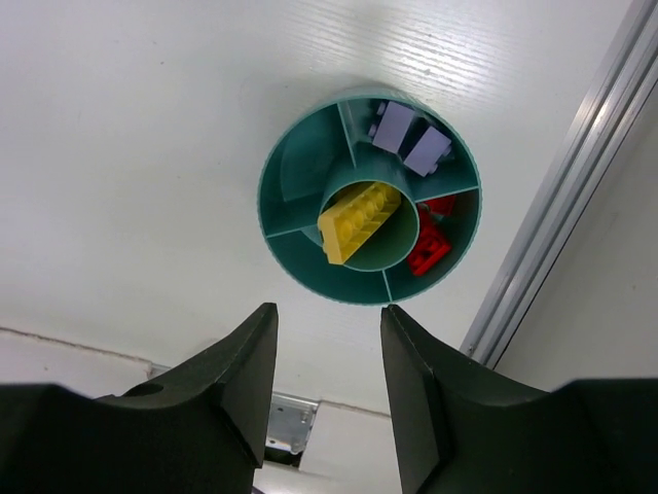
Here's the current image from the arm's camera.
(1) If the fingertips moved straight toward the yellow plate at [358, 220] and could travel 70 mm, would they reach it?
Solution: No.
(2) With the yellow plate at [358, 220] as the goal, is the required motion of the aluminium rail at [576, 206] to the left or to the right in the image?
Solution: left
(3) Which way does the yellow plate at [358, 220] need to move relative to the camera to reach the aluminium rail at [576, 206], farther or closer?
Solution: farther
